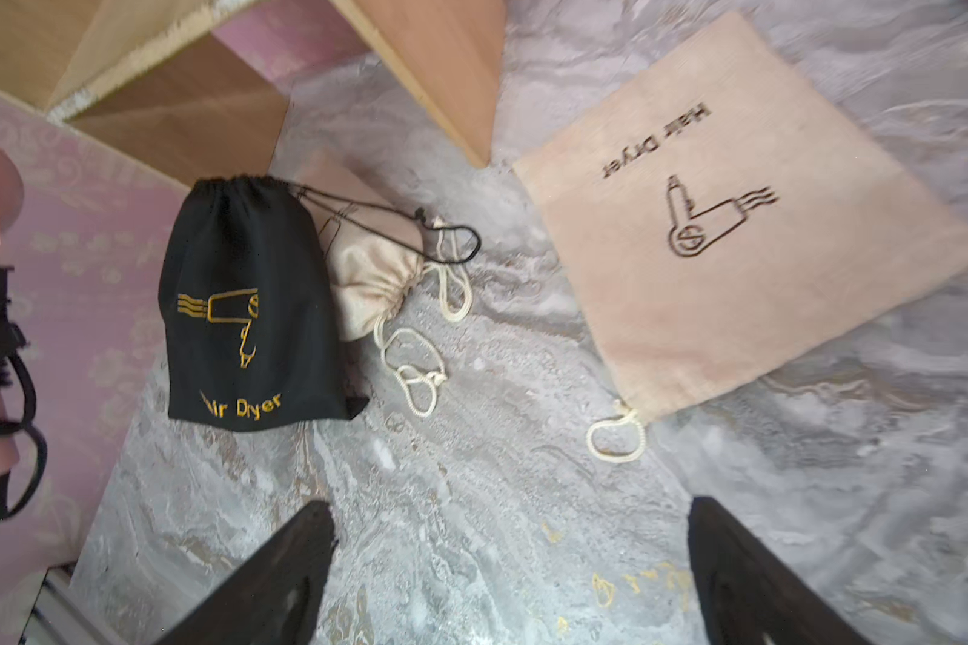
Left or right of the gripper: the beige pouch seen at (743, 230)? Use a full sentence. The side of the gripper that the beige pouch seen at (743, 230) is on is the right.
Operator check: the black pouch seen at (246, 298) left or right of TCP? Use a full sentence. For alignment with the black pouch seen at (246, 298), the direction of travel is left.
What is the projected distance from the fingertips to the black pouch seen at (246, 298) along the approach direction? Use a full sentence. The approach depth from the fingertips to the black pouch seen at (246, 298) is about 24.7cm.
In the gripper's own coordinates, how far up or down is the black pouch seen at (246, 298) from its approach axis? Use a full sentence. In the gripper's frame, the vertical correction needed to align with the black pouch seen at (246, 298) is 7.5cm down.
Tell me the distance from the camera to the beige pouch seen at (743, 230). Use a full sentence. Looking through the camera, the beige pouch seen at (743, 230) is about 27.8cm away.
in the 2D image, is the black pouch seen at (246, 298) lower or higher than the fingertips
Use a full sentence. In the 2D image, the black pouch seen at (246, 298) appears higher than the fingertips.
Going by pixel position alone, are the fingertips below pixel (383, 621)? No.
